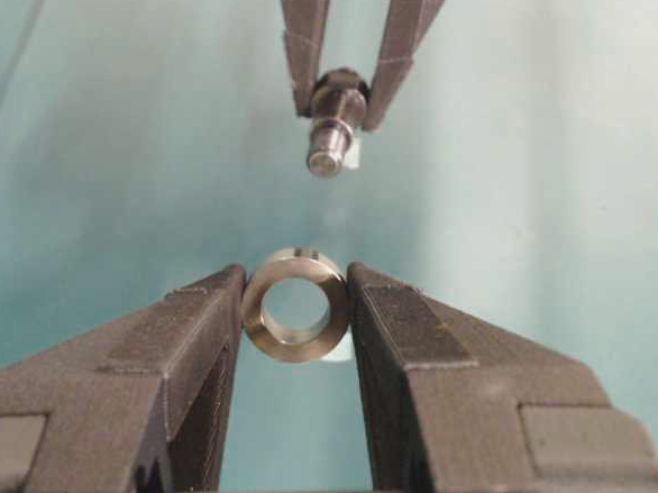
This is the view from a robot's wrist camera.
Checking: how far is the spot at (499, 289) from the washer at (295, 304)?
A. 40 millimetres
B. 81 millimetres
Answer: B
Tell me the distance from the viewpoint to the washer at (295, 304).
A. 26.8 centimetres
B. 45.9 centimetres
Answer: A
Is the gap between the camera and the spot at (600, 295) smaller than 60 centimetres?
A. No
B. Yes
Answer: B
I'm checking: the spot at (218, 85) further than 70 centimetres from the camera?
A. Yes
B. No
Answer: B
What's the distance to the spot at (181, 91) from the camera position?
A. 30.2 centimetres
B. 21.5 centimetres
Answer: A
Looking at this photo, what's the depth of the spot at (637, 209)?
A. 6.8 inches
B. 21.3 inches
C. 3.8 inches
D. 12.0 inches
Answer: D
